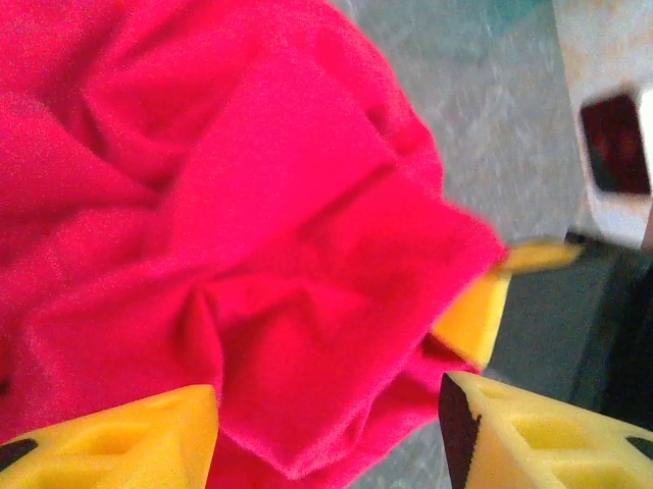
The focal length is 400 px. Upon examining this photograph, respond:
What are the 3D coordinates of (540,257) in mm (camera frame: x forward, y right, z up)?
(156, 86, -5)

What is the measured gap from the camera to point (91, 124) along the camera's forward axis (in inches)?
5.62

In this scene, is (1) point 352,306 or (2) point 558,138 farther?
(2) point 558,138

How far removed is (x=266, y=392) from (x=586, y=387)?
0.114m

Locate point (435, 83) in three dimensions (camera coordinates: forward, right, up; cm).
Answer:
(32.9, 9.4, 13.4)

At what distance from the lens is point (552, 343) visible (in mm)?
140

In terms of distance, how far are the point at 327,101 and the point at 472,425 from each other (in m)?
0.126

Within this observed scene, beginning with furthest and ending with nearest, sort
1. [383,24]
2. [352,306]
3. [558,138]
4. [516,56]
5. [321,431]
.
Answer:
[558,138] > [516,56] > [383,24] > [352,306] > [321,431]

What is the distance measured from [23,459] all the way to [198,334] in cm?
8.0

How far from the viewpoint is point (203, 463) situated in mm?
86

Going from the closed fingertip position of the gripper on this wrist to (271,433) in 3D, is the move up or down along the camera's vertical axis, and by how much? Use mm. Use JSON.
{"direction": "down", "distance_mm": 26}

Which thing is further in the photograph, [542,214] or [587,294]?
[542,214]

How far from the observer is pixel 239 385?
0.457ft

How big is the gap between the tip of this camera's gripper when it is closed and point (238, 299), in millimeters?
67

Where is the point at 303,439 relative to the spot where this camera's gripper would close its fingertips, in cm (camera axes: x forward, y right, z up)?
(3.1, -0.7, -2.6)

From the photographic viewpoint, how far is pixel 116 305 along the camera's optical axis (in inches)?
5.21

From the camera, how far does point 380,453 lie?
179 millimetres

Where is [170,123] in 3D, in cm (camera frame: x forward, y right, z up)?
(15.4, -5.8, 4.7)

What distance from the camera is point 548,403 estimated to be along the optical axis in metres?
0.073

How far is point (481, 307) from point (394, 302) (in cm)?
3.2

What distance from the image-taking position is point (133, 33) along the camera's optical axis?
0.506 ft

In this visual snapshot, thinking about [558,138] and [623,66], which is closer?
[558,138]

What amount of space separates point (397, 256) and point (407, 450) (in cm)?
21.0

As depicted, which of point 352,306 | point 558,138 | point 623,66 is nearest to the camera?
point 352,306

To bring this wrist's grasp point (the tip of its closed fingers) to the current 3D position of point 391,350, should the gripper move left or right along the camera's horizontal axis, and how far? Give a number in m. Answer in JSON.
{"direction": "right", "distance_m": 0.021}

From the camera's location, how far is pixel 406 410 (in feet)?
0.568

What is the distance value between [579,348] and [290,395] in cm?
10.2
